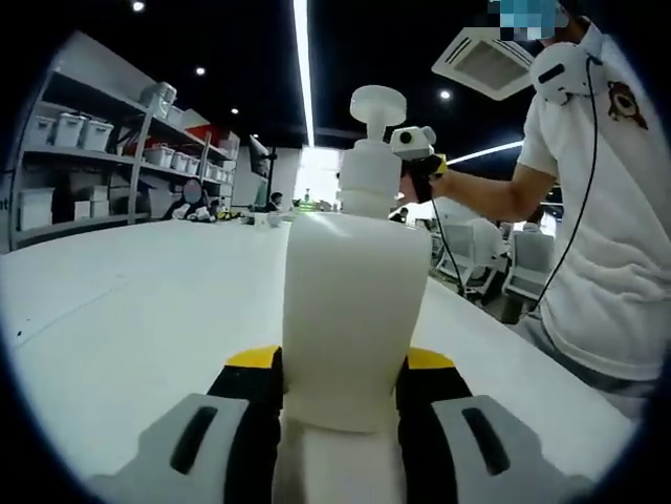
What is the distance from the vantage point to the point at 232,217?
4.625ft

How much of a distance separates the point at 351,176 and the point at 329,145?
21.910 ft

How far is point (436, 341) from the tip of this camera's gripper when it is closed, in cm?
15.8

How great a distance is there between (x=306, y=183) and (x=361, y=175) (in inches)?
251.14

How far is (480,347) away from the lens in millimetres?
206

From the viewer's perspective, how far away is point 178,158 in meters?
2.411

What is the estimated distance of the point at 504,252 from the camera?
169.6 centimetres

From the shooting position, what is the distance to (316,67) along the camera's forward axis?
8.433 feet

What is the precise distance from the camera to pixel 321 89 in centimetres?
326.7

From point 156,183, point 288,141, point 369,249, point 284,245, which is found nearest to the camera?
point 369,249

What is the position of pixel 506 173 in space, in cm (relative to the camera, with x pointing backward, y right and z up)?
(-440.6, 444.4, 206.6)

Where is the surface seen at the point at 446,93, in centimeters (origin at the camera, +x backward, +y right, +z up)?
(-260.2, 170.6, 253.6)

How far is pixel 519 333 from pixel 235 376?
41.6 cm

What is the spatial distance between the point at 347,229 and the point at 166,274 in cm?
35.8

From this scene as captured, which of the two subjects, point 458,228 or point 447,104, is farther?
point 447,104

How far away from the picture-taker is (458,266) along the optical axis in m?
1.924

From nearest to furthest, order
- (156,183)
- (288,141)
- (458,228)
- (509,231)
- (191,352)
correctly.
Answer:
(191,352) < (458,228) < (509,231) < (156,183) < (288,141)

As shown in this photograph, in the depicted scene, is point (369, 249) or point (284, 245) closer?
point (369, 249)

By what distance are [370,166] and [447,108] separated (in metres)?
4.299

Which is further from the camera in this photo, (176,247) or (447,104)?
(447,104)

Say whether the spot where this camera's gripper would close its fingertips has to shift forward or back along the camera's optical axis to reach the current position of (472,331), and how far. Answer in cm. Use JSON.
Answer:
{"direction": "forward", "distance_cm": 12.3}

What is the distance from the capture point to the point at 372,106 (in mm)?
84

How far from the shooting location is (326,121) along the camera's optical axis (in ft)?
15.081

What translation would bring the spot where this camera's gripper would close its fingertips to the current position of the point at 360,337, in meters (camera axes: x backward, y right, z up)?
(0.047, 0.010, 0.019)

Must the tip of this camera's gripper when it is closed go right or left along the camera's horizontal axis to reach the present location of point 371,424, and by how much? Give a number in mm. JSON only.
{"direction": "right", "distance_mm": 19}

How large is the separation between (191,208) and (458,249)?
2648 mm

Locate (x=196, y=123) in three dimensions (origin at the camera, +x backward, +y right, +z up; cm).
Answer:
(-355.3, -321.4, 285.4)
